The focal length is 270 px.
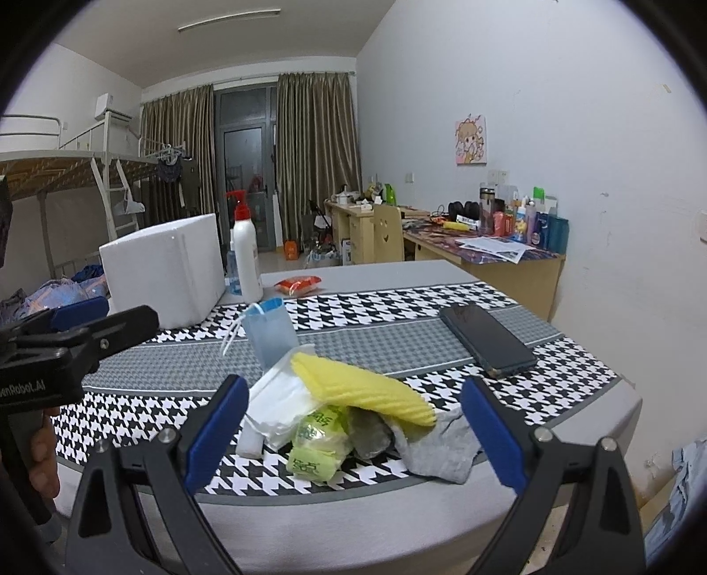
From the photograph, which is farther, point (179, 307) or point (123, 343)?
point (179, 307)

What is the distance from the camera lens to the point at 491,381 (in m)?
0.26

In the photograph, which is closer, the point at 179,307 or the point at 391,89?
the point at 179,307

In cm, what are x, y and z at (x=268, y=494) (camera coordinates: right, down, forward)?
(-6.1, 13.9, 15.3)

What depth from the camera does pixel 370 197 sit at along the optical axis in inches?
110.53

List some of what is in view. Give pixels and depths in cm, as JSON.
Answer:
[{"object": "matt woven cloth", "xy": [376, 305], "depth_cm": 44.4}, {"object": "grey rag", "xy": [441, 447], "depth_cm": 18.3}, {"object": "phone", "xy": [485, 340], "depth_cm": 31.3}, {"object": "table", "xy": [441, 274], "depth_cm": 58.0}, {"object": "yellow sponge", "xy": [363, 389], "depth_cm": 17.0}]

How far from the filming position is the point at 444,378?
0.893 ft

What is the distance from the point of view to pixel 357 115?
3.29 metres

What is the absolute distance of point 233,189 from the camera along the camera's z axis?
3470 mm

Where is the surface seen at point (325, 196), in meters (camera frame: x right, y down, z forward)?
(-0.395, -1.496, 3.645)

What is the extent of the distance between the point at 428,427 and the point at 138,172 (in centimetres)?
358.0

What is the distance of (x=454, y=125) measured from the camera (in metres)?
1.40

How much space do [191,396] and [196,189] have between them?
3.77 metres

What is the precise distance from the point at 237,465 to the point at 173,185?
4174 millimetres

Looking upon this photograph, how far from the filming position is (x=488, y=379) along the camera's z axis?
0.26 m

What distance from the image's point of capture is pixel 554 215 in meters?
0.85

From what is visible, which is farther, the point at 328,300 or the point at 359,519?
the point at 328,300

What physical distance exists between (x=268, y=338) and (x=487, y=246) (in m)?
0.84
